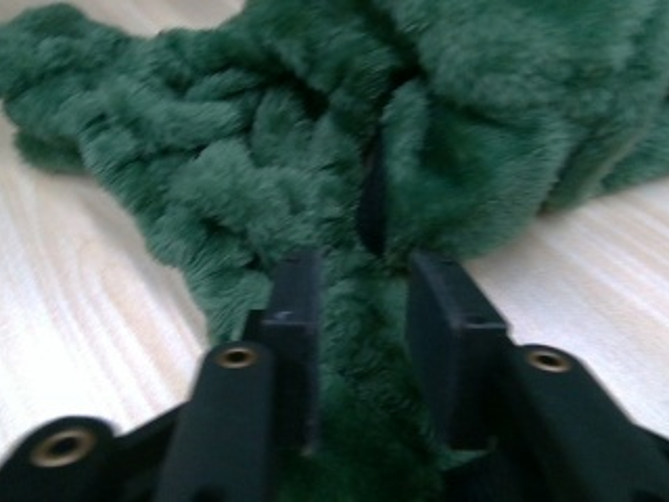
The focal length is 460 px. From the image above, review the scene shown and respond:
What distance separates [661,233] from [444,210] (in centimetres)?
8.6

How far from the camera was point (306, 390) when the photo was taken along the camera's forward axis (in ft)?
0.23

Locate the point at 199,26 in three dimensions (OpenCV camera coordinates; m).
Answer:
(-0.063, -0.105, 0.209)

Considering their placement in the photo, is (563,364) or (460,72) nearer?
(563,364)

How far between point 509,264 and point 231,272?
90mm

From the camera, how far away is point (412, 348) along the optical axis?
9.2cm

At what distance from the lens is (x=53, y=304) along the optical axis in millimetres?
147

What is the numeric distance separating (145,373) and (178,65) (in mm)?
103

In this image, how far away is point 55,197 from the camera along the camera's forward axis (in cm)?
16.6

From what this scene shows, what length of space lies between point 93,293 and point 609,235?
6.83 inches

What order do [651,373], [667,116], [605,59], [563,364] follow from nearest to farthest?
[563,364] < [605,59] < [651,373] < [667,116]

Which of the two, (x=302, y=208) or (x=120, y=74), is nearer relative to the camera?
(x=302, y=208)

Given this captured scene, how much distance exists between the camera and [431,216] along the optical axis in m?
0.12

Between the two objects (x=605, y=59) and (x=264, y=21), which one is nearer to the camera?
(x=605, y=59)

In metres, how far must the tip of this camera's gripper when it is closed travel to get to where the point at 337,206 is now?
0.03

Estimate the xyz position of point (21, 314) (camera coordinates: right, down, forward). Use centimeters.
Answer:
(-10.3, 2.1, 14.5)

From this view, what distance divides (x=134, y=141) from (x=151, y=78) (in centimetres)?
2.6

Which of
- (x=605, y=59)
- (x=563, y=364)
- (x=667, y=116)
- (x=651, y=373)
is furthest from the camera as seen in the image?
(x=667, y=116)

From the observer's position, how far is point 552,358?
0.221ft

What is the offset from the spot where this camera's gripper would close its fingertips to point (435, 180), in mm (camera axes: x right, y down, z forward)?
(23, -26, 13)

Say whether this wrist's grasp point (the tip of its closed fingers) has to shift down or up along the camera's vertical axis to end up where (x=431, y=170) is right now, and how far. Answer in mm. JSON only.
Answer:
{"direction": "up", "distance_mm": 29}

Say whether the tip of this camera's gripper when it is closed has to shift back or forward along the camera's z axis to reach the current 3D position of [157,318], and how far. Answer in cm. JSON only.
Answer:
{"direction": "forward", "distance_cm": 3.1}

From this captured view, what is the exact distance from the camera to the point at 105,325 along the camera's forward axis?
14.3 centimetres

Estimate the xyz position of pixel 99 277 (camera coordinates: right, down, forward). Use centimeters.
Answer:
(-8.0, 0.9, 15.1)

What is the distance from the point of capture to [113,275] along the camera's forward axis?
0.495 ft

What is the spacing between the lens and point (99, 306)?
0.15 m

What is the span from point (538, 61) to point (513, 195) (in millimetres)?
33
